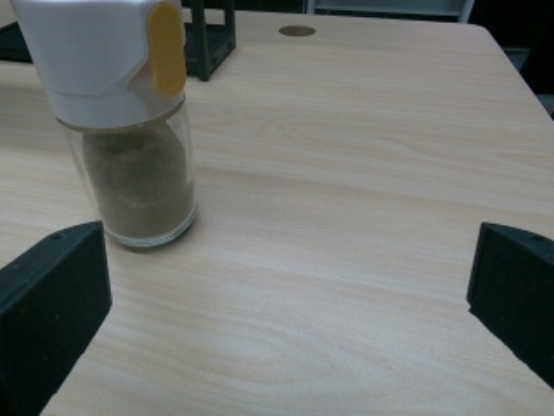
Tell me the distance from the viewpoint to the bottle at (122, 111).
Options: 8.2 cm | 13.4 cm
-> 13.4 cm
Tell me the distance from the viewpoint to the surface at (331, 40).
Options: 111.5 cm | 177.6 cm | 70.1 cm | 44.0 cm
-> 44.0 cm
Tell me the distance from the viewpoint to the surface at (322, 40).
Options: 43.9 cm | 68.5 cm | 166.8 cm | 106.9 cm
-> 43.9 cm
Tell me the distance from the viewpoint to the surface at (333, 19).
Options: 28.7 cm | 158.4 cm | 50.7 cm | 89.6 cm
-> 50.7 cm
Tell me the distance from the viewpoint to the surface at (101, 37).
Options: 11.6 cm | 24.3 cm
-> 11.6 cm
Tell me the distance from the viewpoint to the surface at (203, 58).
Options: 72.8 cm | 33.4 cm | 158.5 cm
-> 33.4 cm
